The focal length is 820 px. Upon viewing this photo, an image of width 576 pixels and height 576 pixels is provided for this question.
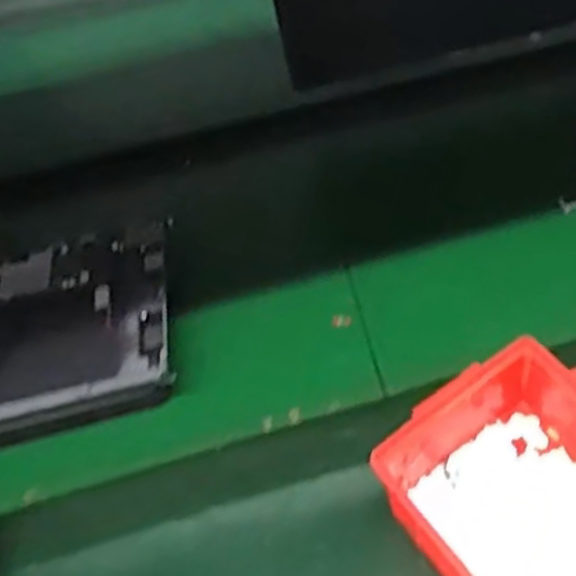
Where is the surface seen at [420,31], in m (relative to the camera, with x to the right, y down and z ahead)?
(0.116, -0.224, 0.683)

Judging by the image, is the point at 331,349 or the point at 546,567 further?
the point at 331,349

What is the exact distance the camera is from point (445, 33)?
0.689 meters

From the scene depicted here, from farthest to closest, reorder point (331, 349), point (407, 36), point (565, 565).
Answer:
1. point (407, 36)
2. point (331, 349)
3. point (565, 565)

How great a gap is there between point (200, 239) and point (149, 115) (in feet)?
0.907

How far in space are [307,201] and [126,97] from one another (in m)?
0.297

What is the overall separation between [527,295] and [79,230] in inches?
14.08

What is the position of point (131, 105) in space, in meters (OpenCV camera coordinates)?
(-0.169, -0.202, 0.907)

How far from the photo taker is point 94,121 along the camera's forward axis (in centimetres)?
91.0

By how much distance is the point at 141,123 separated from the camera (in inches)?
35.91

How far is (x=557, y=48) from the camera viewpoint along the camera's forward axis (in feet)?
2.350

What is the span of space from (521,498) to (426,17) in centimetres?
40.4

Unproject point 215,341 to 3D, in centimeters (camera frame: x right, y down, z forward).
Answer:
(-4.9, 3.5, 59.8)

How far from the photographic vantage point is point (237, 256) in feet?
2.316

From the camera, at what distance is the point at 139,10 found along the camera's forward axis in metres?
1.002

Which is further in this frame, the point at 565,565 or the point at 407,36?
the point at 407,36

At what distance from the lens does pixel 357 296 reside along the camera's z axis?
0.610 m

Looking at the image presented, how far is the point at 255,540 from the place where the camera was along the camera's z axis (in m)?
0.505

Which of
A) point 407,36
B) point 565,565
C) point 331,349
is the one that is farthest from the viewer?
point 407,36

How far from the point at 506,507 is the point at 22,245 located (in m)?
0.422

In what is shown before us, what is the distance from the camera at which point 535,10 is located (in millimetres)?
690

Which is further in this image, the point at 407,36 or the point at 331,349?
the point at 407,36

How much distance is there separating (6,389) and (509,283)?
35.6 centimetres
